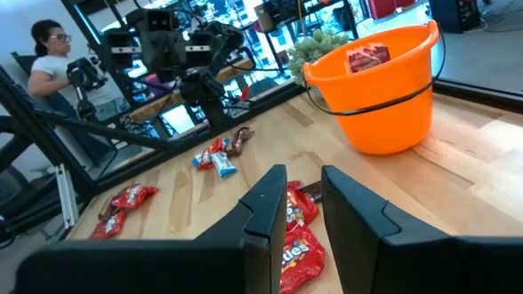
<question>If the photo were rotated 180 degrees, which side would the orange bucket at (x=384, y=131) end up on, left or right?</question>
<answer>Left.</answer>
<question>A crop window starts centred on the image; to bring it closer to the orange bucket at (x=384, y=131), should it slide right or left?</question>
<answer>Right.</answer>
